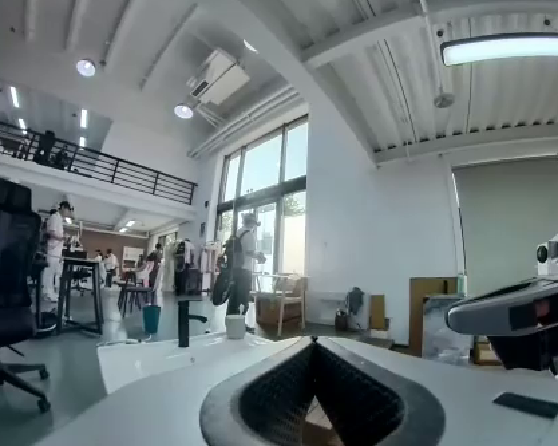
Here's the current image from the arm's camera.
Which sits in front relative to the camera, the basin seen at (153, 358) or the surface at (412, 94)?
The basin seen at (153, 358).
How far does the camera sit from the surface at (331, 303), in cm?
308.5 centimetres.
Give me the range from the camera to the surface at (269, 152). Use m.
6.051 metres.
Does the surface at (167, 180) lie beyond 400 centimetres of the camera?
Yes.
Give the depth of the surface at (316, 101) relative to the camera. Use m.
2.020 metres.
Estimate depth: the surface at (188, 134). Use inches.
300.1 inches.
